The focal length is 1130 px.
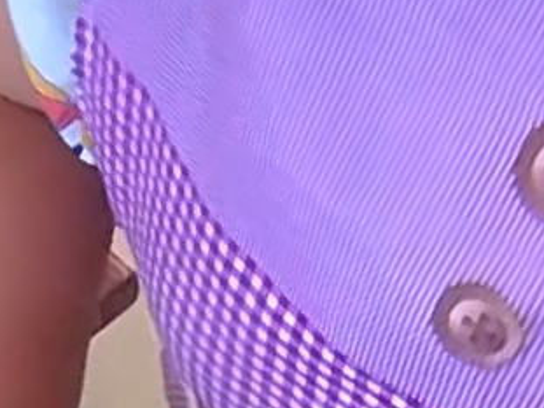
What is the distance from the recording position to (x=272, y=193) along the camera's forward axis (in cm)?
24.6

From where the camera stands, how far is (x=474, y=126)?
0.232 m

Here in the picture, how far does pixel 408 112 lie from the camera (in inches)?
9.23

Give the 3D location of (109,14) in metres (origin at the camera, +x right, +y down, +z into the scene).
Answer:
(-0.039, -0.046, 0.270)

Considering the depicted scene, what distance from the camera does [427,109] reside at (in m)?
0.233

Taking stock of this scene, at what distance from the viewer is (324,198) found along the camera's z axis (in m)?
0.243

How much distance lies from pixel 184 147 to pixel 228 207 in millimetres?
21

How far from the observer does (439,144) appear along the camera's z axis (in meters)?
0.234

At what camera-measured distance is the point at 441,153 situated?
23.5 centimetres

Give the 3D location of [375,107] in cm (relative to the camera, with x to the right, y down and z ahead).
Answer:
(2.1, -2.0, 23.6)

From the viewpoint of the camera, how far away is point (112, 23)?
27.0cm

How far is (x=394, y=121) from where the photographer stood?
0.236m

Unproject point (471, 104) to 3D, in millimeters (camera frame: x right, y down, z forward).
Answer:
(39, -20, 230)

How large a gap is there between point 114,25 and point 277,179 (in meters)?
0.060
